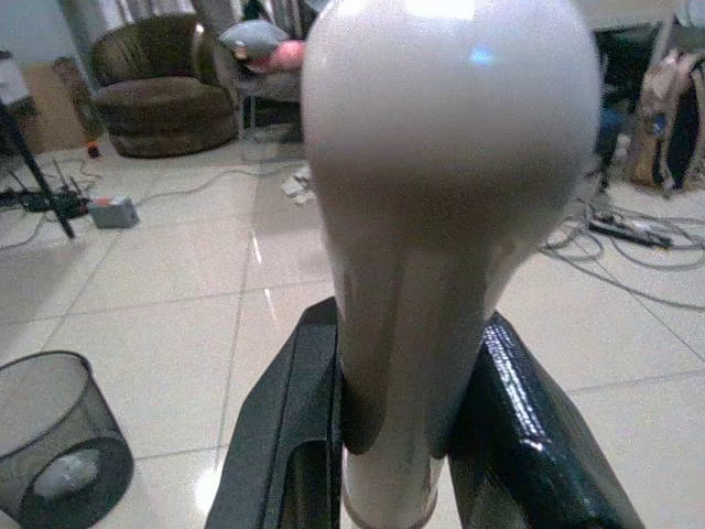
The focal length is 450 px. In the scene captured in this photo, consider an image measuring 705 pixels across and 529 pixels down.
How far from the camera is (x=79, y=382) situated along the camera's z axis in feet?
2.669

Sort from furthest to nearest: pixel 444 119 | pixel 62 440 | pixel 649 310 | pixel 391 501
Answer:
pixel 649 310, pixel 62 440, pixel 391 501, pixel 444 119

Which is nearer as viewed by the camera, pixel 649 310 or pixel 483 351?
pixel 483 351

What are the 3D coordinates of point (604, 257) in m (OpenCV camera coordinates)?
(0.721, -0.026, 1.304)

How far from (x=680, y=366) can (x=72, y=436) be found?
1202mm

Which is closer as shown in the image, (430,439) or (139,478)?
(430,439)

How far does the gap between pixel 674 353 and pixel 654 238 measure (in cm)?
47.4

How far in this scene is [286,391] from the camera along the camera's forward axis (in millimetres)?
64

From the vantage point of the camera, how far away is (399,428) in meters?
0.067

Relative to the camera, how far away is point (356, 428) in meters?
0.073

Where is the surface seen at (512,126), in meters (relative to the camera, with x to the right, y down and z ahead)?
(0.018, -0.017, 0.053)

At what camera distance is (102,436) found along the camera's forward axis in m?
0.831

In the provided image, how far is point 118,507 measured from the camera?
81.0 cm

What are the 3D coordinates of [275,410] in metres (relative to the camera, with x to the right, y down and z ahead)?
(-0.011, 0.020, 0.062)

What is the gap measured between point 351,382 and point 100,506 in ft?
3.138

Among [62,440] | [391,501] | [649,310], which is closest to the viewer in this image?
[391,501]

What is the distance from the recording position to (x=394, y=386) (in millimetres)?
61

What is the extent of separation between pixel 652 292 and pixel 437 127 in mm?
1346

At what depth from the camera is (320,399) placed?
6.2cm

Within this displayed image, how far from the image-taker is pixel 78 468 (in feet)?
2.621

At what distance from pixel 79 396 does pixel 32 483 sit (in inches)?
5.90

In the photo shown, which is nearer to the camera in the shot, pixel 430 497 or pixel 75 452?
pixel 430 497
